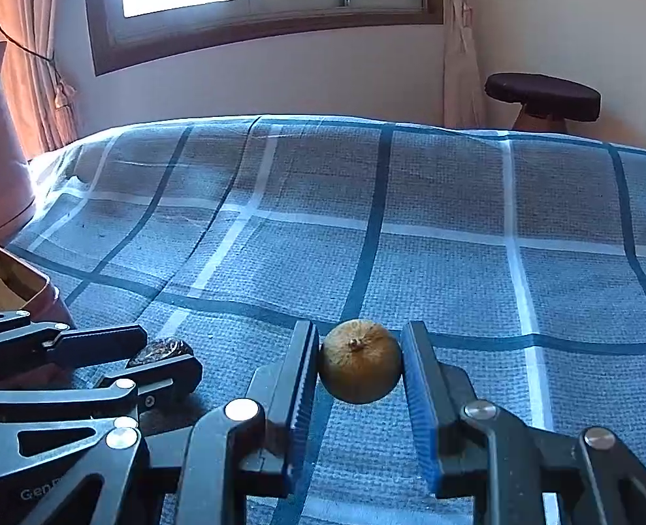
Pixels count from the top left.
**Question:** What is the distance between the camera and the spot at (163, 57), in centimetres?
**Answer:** about 106.8 cm

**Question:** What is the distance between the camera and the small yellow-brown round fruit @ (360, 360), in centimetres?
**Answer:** about 11.1 cm

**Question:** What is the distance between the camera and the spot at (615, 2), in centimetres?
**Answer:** about 136.7 cm

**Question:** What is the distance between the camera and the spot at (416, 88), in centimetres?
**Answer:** about 200.4 cm

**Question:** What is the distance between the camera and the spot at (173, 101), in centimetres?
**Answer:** about 116.1 cm

